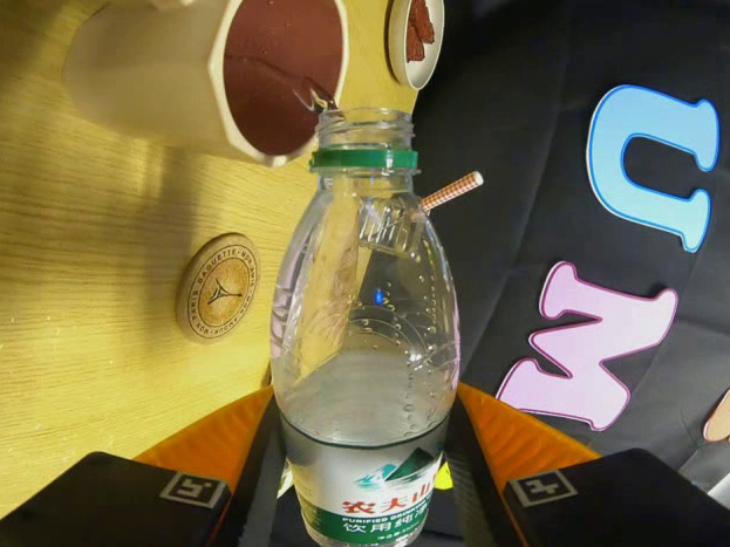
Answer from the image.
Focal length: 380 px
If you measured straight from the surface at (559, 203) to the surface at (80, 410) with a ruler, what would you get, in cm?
69.8 cm

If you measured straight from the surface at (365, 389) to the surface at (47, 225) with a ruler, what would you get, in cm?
16.7 cm

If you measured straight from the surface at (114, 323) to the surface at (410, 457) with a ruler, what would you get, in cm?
18.5 cm

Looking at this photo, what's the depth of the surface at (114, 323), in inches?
7.6 in

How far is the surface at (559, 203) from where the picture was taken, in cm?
59.1 cm

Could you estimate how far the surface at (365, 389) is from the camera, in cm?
10.4 cm

